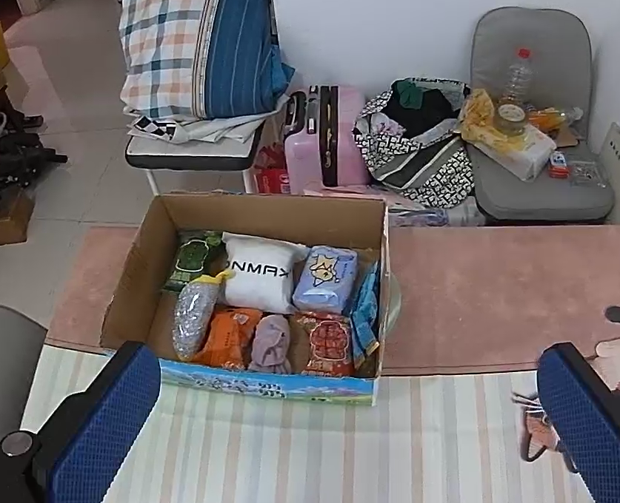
Q1. Along the viewing direction, how far away is the white pillow pack seen at (259, 277)? Give it in metres. Roughly is fine. Use a full sentence.
A1. The z-distance from the camera to the white pillow pack seen at (259, 277) is 0.61m.

Q2. Along the viewing direction, how far away is the striped mat seen at (387, 490)? Give it in metres. Roughly is fine. Use a full sentence.
A2. The z-distance from the camera to the striped mat seen at (387, 490) is 0.48m.

Q3. Along the viewing direction, how far away is the cardboard box seen at (130, 275)? Give it in metres. Roughly is fine. Use a full sentence.
A3. The z-distance from the camera to the cardboard box seen at (130, 275) is 0.58m.

Q4. Along the viewing direction, how far away is the lilac cloth seen at (270, 343)? Give it in metres. Roughly is fine. Use a full sentence.
A4. The z-distance from the camera to the lilac cloth seen at (270, 343) is 0.55m.

Q5. Along the viewing direction, how far away is the orange pack seen at (228, 338)? Give it in metres. Roughly is fine. Use a full sentence.
A5. The z-distance from the camera to the orange pack seen at (228, 338) is 0.57m.

Q6. Along the viewing direction, how far away is the blue tissue pack seen at (324, 277)? Give it in metres. Roughly is fine. Use a full sentence.
A6. The z-distance from the camera to the blue tissue pack seen at (324, 277) is 0.61m.

Q7. Of the two, the spot at pixel (80, 34) and the spot at pixel (24, 382), which one is farther back? Use a full sentence.
A7. In terms of distance to the camera, between the spot at pixel (80, 34) and the spot at pixel (24, 382) the larger belongs to the spot at pixel (80, 34).

